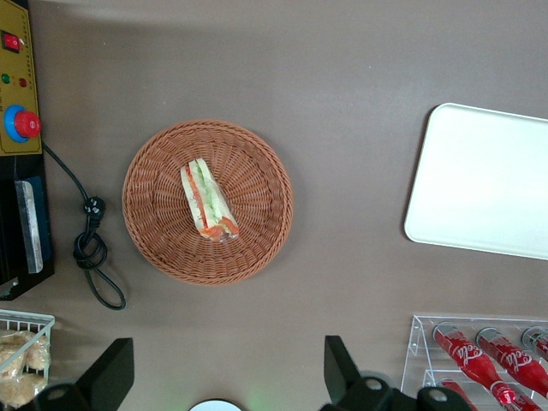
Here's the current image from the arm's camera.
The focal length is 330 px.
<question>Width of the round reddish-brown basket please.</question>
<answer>The true width of the round reddish-brown basket is 29.1 cm.</answer>
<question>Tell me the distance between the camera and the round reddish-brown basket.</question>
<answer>From the look of it, the round reddish-brown basket is 60.3 cm from the camera.</answer>
